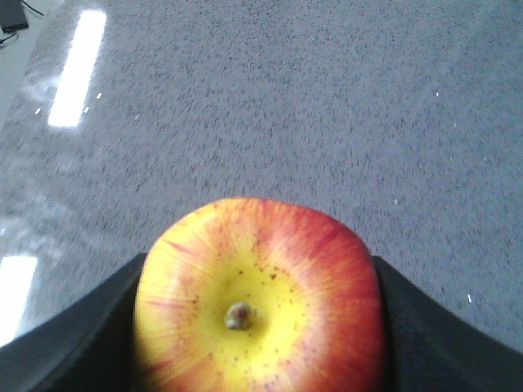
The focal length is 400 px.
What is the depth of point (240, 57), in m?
0.485
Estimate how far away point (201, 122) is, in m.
0.426
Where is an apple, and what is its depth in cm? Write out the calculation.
Location: (258, 298)
Edges: (137, 294), (379, 294)
Span in the image = 379 − 137 = 242 px
Real span ≈ 5.5 cm
Distance = focal length × real span ÷ span in the image = 400 × 5.5 ÷ 242 = 9.1 cm
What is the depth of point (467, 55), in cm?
52.6
